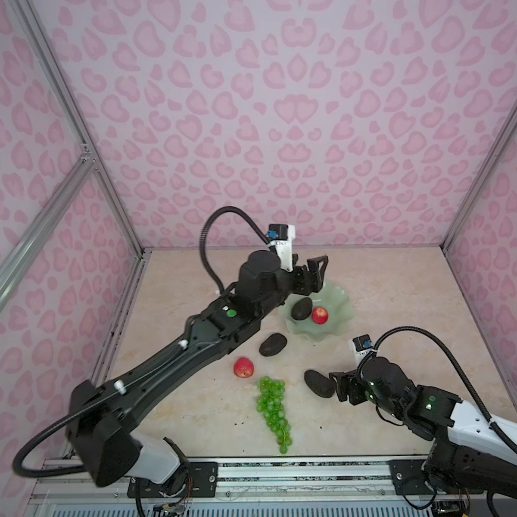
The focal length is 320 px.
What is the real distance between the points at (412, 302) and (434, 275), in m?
0.163
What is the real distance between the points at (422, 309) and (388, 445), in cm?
44.4
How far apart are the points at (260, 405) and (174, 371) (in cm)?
42.0
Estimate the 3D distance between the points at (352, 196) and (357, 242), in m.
0.221
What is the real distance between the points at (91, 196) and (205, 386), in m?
0.670
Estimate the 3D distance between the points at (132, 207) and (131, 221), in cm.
6.7
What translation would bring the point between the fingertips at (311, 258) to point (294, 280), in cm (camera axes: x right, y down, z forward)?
-4.3, 4.8, -8.7
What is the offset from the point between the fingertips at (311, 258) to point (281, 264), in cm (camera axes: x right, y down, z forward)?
-7.1, 2.0, -18.3
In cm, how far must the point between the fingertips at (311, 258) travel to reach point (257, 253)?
20.2
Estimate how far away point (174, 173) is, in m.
1.032
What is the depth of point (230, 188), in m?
1.074
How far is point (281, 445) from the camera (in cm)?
79.1
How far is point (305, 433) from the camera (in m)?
0.818
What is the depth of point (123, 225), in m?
1.157
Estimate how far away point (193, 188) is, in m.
1.072
